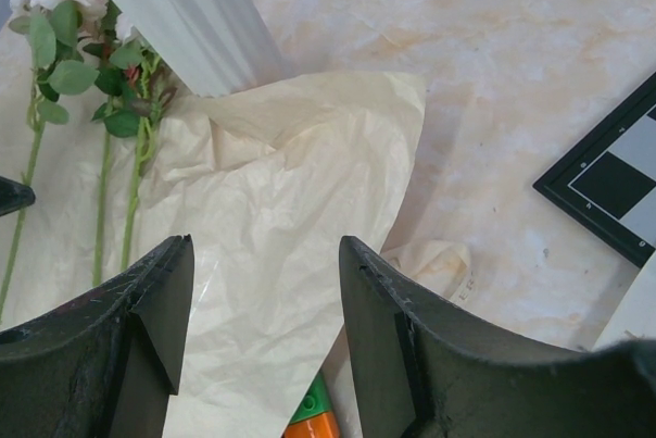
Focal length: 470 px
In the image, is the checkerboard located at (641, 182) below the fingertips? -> No.
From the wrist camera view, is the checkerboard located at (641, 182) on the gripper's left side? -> no
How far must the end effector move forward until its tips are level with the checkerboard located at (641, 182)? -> Still 0.111 metres.
